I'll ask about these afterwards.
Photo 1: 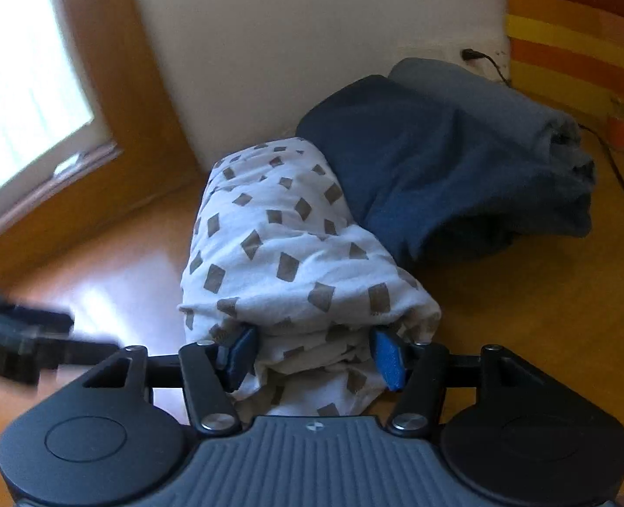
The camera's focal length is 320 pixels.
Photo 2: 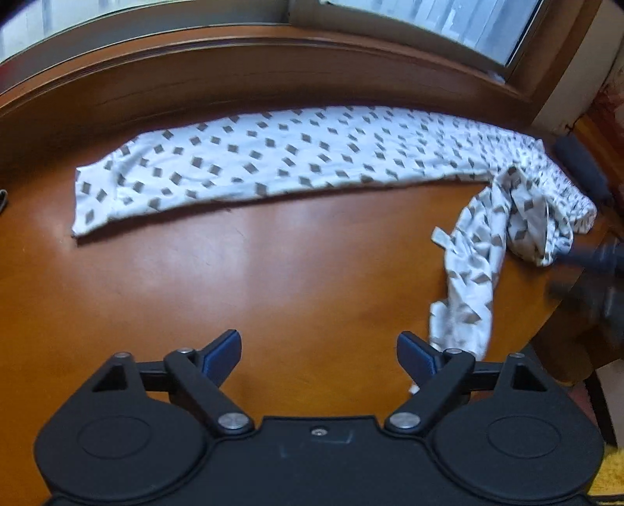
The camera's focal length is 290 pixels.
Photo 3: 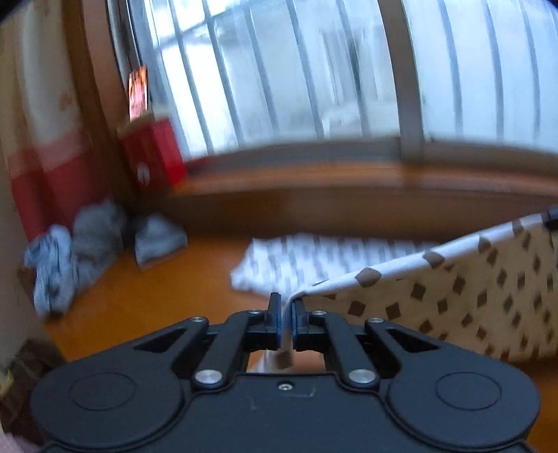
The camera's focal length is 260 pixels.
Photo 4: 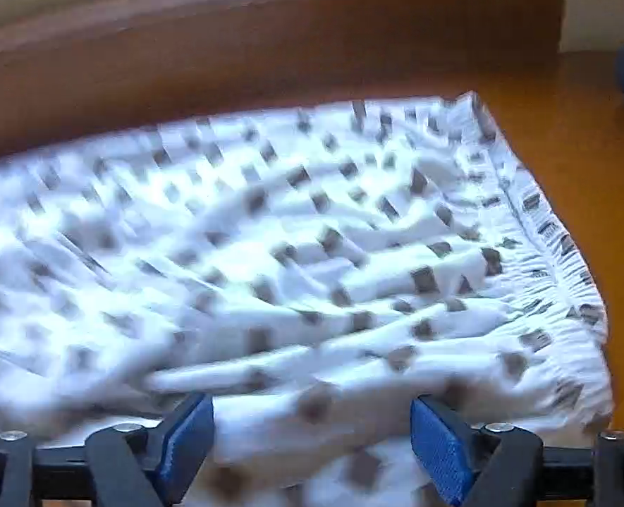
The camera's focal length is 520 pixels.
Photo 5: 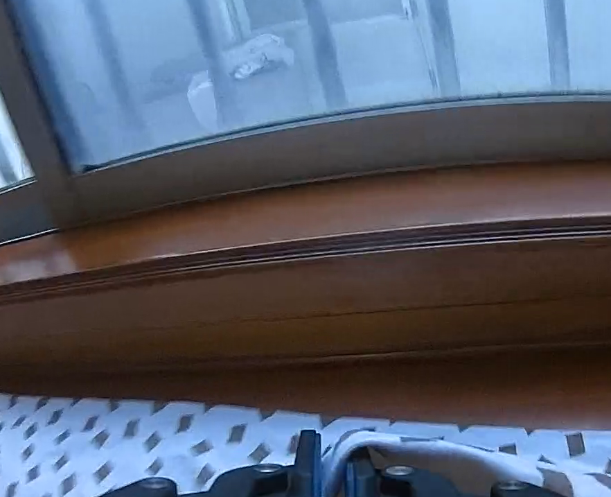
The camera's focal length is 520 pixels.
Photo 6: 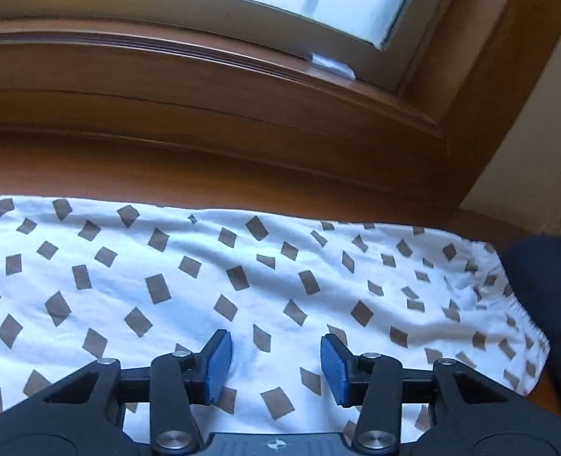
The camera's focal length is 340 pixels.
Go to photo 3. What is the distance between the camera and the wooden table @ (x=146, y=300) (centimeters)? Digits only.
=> 41.0
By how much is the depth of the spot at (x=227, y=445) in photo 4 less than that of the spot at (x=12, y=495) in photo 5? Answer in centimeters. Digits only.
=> 15.7
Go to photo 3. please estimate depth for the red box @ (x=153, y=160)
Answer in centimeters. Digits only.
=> 55.0
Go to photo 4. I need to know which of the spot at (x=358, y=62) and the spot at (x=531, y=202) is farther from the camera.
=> spot at (x=358, y=62)
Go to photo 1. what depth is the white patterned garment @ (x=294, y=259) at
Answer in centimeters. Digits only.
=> 11.4
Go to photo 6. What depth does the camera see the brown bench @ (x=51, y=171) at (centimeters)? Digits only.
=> 21.9
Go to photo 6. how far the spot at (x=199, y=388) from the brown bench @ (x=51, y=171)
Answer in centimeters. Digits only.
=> 22.3
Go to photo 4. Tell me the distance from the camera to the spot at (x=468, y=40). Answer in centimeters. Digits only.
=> 47.7
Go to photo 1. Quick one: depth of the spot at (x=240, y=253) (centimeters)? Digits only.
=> 11.6
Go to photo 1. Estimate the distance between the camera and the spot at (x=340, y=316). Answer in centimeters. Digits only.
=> 10.6
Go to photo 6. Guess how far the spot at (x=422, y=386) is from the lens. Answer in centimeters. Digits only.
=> 8.2
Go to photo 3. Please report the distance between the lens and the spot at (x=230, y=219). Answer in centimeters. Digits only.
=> 52.4
